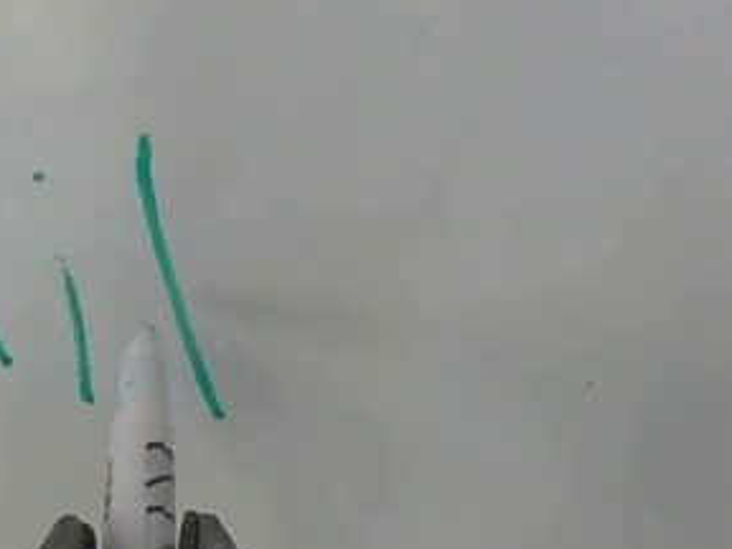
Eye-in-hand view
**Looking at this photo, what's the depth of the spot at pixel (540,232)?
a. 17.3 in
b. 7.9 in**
b

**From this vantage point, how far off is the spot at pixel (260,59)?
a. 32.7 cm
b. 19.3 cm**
b

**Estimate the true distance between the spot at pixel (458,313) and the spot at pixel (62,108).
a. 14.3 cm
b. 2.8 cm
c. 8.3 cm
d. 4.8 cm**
c

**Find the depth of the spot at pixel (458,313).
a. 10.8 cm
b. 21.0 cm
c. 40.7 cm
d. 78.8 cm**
b

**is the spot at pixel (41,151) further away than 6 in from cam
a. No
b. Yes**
b

